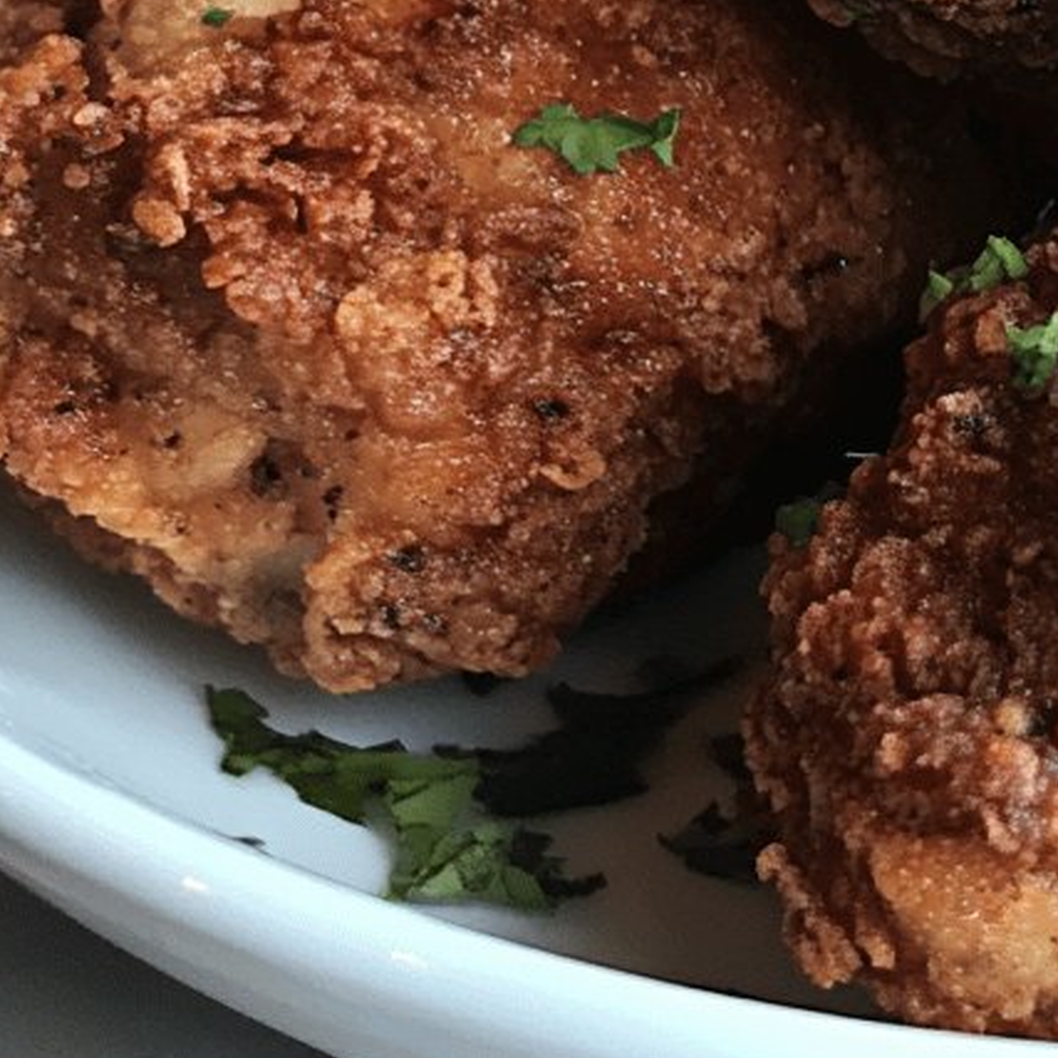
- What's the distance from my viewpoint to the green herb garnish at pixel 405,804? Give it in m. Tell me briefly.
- It's 0.306 m away.
